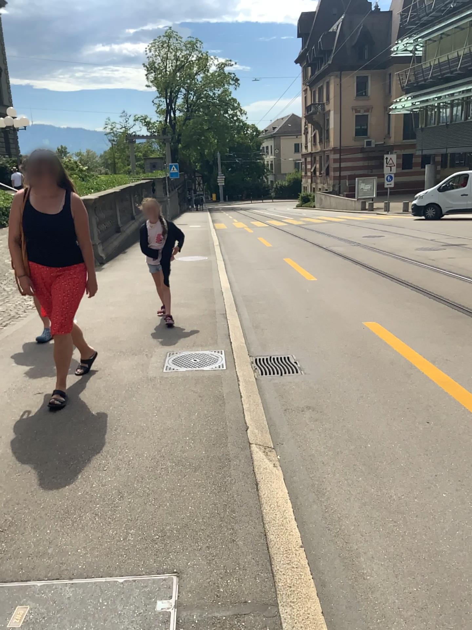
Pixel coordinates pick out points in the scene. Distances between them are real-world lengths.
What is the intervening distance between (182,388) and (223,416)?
0.57 metres

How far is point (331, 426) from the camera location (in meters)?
3.35

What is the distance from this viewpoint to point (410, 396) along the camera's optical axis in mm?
3721

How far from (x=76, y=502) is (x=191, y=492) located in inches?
21.2

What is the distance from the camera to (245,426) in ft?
10.4

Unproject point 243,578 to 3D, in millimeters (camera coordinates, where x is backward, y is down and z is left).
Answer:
(-1949, 997, -31)

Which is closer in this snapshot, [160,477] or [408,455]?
[160,477]

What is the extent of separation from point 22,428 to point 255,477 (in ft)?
5.00

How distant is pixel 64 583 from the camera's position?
193 centimetres

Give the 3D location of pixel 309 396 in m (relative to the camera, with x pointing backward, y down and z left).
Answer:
(-3.83, 0.64, -0.54)

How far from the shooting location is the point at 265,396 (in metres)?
3.93

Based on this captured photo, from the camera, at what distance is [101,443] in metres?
3.03

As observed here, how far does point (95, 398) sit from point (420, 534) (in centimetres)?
228

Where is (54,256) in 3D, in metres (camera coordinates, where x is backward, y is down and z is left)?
(-3.60, -0.36, 1.23)

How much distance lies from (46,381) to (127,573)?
2363 mm

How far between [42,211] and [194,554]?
7.95ft

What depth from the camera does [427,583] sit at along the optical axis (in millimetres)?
2014

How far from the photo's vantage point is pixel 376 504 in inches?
99.3

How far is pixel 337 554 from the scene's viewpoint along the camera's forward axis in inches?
86.3
